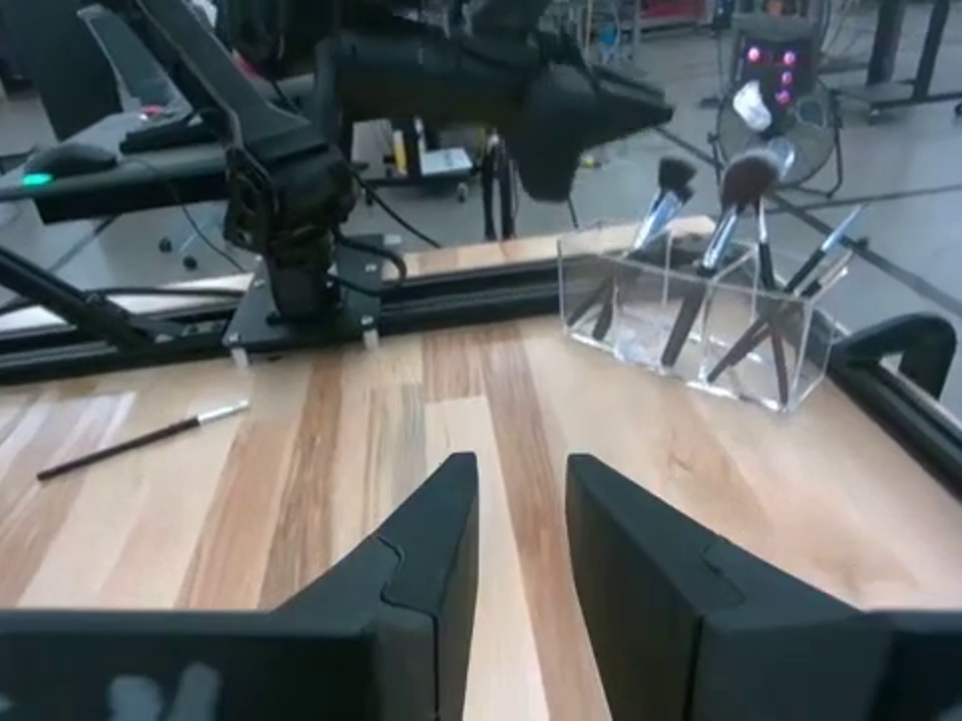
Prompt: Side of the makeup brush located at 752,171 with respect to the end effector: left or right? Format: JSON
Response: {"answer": "right"}

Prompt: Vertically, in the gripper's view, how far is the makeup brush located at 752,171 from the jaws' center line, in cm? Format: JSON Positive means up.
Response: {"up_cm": 2.6}

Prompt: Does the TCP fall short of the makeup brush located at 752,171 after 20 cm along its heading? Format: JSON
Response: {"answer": true}

